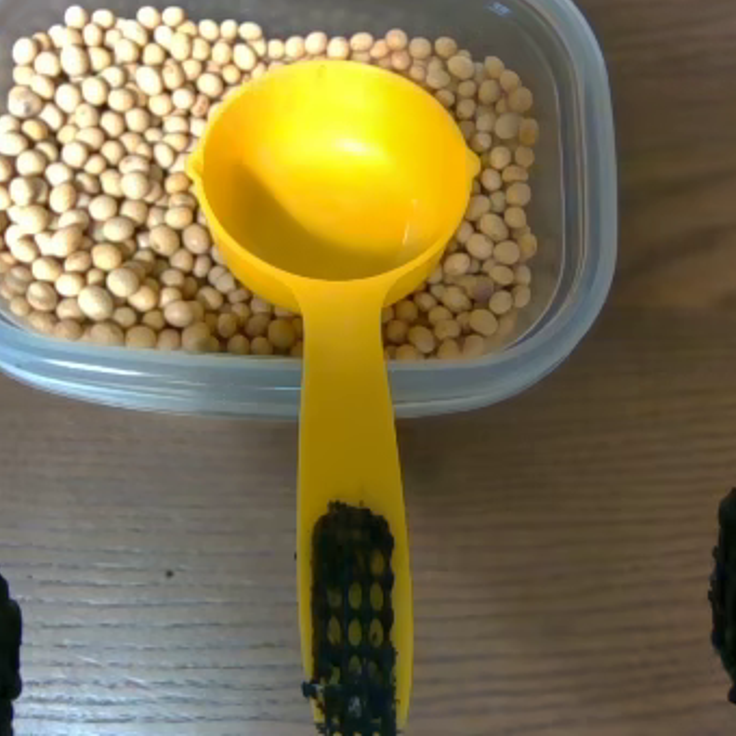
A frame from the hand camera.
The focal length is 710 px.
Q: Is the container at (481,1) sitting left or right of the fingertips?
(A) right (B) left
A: (A) right
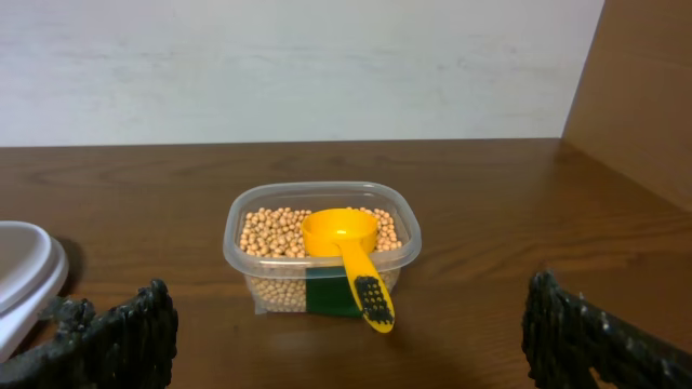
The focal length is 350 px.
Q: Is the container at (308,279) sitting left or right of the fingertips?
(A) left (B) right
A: (A) left
